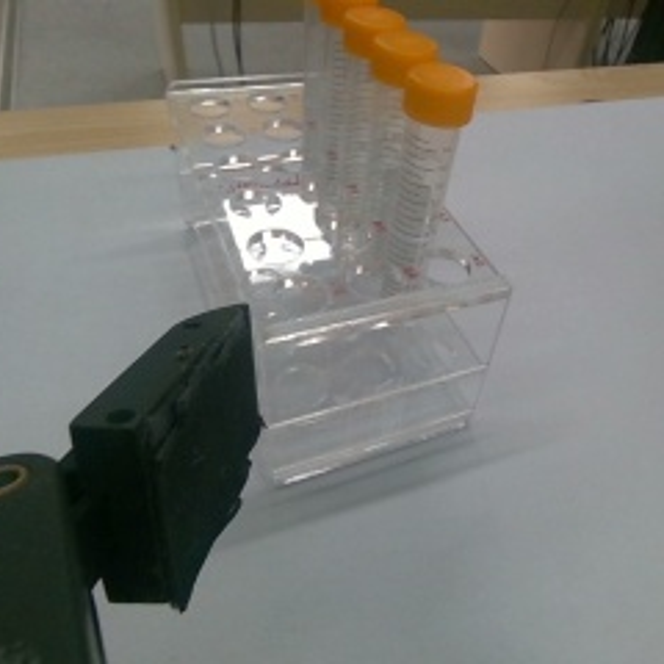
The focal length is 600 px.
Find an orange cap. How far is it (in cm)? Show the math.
Location: (438, 84)
Endpoints: (405, 94), (474, 94)
Apparent size = 474 − 405 = 69 px
Physical size ≈ 2.0 cm
Depth = focal length × physical size ÷ apparent size = 600 × 2.0 ÷ 69 = 17.4 cm
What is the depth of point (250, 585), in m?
0.182
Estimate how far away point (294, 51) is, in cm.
216.0
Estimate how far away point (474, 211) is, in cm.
34.0
